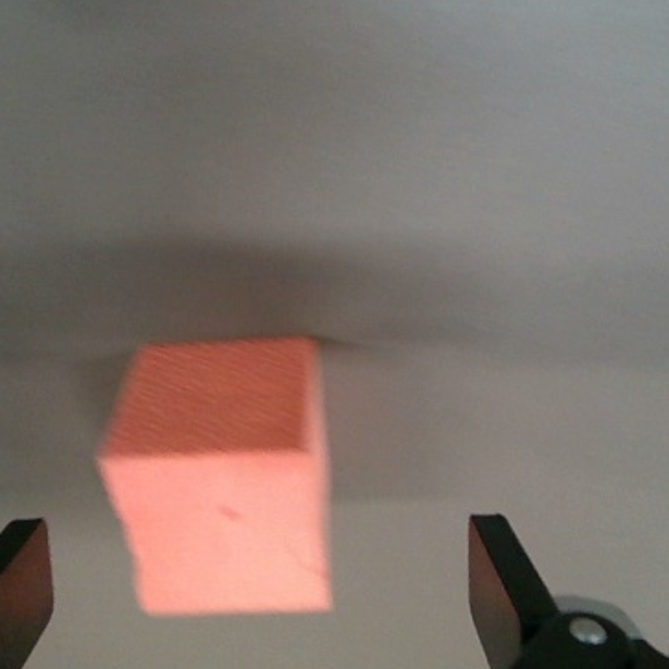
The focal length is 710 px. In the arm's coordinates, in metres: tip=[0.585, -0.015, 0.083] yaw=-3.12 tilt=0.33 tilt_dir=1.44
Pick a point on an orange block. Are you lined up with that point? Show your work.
Orange block: pixel (215, 443)
Spot straight below the gripper: (283, 359)
Offset right in the image ≈ -0.017 m
Offset up in the image ≈ -0.008 m
Image right, in the arm's axes = (cos(yaw), sin(yaw)) = (cos(-3.12), sin(-3.12)) = (-1.000, -0.022)
Image up, in the arm's axes = (-sin(yaw), cos(yaw)) = (0.022, -1.000)
Move = offset right · image right + offset up · image up = -0.017 · (-1.000, -0.022) + (-0.008) · (0.022, -1.000) = (0.017, 0.008) m
Goal = tip + move = (0.585, -0.015) + (0.017, 0.008) = (0.602, -0.007) m
Length of the move = √(0.017² + 0.008²) = 0.019 m
Lined up (within 0.02 m)? 0.019 < 0.02, so yes
